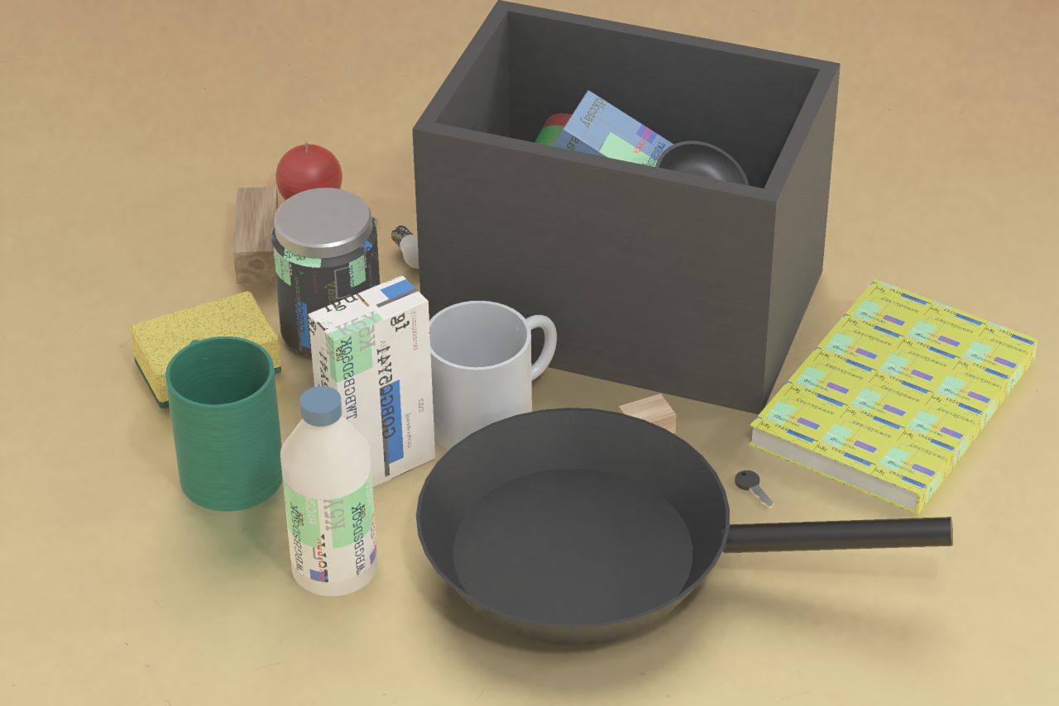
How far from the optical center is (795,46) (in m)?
2.47

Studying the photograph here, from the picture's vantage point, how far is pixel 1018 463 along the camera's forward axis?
2.01 meters

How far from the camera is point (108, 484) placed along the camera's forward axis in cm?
200.4

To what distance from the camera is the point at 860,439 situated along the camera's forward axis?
2.00 meters

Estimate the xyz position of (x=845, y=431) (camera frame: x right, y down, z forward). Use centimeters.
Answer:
(25.4, 6.4, 201.1)

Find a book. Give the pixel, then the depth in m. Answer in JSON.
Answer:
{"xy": [893, 395], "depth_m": 2.044}

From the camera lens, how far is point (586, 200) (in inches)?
77.93

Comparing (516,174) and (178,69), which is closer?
(516,174)

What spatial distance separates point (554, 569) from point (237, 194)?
0.52m

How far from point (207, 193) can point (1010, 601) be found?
2.765 feet

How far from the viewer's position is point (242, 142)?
235.7 cm

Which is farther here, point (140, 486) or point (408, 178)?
point (408, 178)

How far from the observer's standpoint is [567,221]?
2000 millimetres

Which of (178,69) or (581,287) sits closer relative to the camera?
(581,287)

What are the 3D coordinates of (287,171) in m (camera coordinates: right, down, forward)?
(-0.217, -0.163, 2.244)

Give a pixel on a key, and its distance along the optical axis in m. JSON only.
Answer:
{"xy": [752, 486], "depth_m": 1.990}

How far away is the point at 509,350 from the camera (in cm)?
204.8

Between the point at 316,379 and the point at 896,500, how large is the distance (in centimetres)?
46.7

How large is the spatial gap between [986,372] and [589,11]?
26.11 inches
